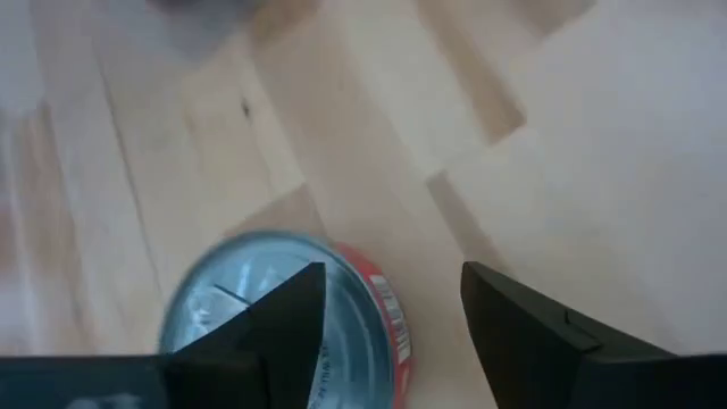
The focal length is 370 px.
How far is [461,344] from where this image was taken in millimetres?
133

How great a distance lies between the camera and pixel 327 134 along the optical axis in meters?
0.164

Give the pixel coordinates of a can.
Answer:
(245, 301)

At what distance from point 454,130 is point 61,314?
22.5 cm

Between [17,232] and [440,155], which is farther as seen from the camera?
[17,232]

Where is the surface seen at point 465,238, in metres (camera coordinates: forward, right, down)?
(0.138, 0.037, 0.011)

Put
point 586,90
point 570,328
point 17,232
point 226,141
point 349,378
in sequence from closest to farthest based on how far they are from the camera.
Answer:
point 570,328, point 349,378, point 586,90, point 226,141, point 17,232

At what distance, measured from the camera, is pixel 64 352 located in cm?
19.1

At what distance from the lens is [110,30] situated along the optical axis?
0.227 meters

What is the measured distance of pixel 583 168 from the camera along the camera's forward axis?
0.426 ft

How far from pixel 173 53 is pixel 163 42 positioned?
0.013 meters

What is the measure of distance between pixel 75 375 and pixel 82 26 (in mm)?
289

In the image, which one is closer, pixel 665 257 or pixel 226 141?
pixel 665 257

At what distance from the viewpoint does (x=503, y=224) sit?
135 millimetres

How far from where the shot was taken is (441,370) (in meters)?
0.133

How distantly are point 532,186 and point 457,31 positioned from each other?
7.3cm

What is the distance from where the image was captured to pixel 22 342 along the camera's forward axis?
0.664 feet

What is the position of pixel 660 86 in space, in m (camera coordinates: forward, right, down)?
(0.127, 0.103, -0.042)
